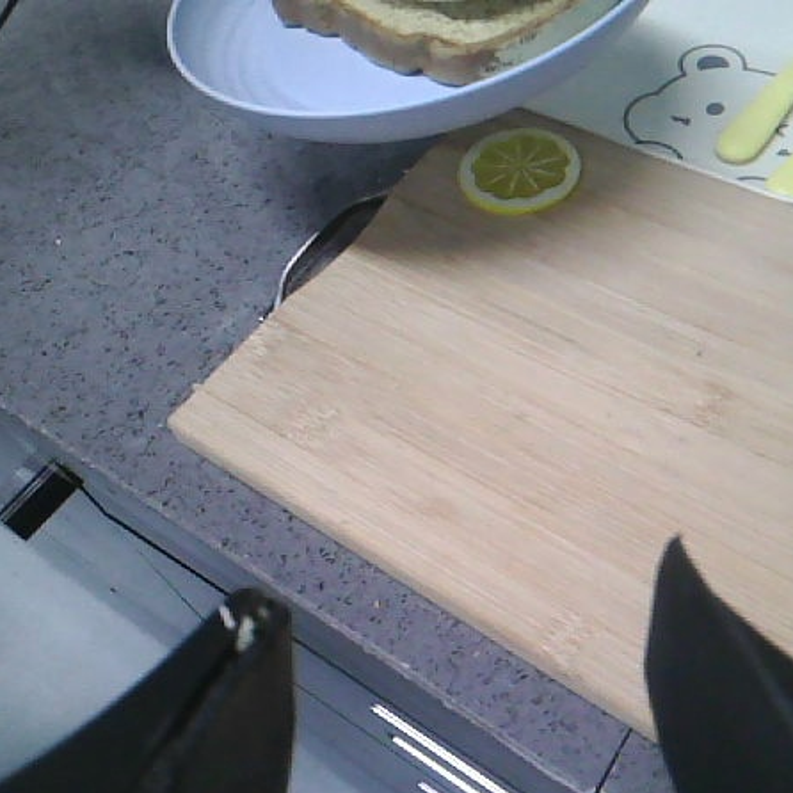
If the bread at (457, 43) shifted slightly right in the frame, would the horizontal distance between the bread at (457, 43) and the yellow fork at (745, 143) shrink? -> yes
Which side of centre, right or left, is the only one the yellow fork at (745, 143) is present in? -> right
